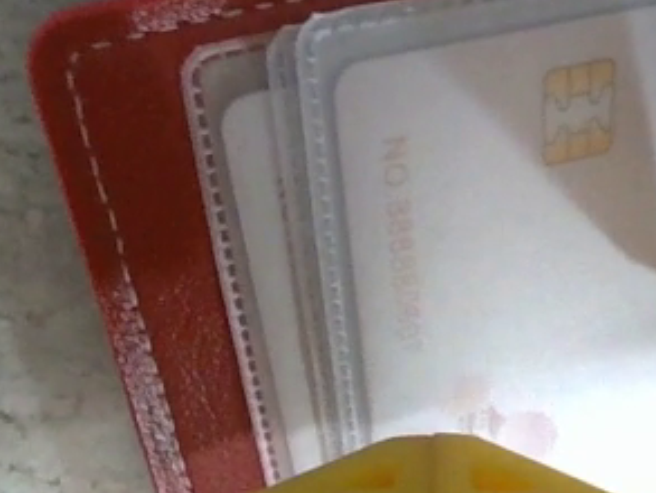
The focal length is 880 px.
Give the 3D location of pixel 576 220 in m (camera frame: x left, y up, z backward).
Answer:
(-0.031, 0.003, -0.106)

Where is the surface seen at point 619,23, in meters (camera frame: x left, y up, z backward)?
(-0.033, 0.025, -0.096)

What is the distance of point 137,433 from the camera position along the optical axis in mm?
106

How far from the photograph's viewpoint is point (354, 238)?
99mm

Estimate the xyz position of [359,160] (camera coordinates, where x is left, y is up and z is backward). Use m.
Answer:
(-0.003, 0.009, -0.095)

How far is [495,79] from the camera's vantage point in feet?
0.311

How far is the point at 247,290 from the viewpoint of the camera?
0.326 ft

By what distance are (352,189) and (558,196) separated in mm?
26

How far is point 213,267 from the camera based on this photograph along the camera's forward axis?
9.7 centimetres

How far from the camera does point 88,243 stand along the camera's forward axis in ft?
0.305

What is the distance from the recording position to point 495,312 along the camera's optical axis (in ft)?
0.355

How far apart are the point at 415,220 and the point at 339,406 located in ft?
0.083

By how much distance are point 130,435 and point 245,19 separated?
0.051 metres

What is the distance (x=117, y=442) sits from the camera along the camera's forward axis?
0.108m

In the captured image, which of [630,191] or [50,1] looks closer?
[50,1]

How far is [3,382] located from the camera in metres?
0.100

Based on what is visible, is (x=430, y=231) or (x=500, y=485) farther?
(x=430, y=231)

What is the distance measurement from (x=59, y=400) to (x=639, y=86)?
76 millimetres

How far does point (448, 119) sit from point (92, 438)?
0.180 ft

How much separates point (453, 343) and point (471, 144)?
2.6 cm

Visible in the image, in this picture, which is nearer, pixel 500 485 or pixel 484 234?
pixel 500 485
